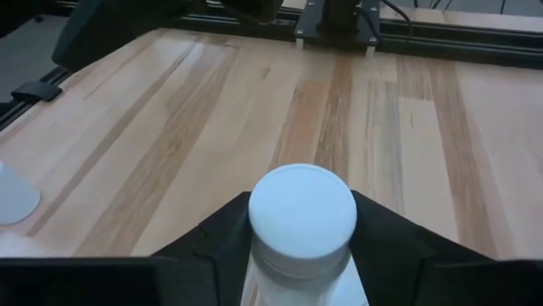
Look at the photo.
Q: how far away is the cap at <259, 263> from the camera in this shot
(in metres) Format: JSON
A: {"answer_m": 0.095}
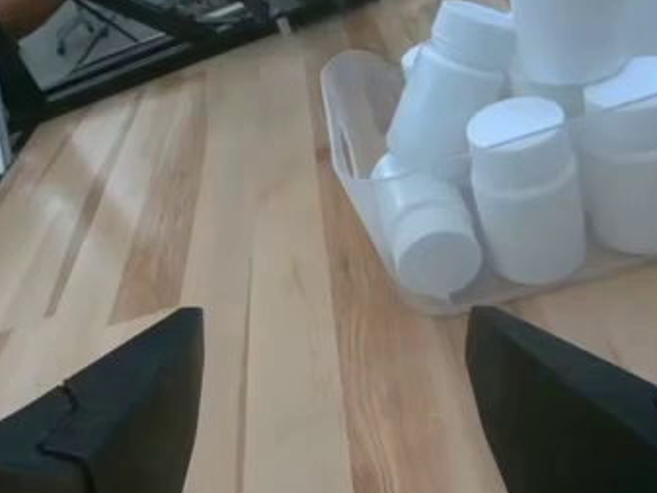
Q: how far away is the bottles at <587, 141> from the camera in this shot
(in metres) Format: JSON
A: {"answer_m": 0.242}
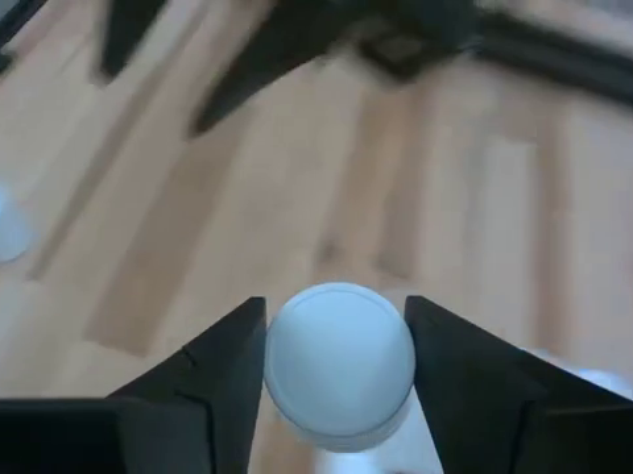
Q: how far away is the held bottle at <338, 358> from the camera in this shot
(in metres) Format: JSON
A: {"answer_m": 0.095}
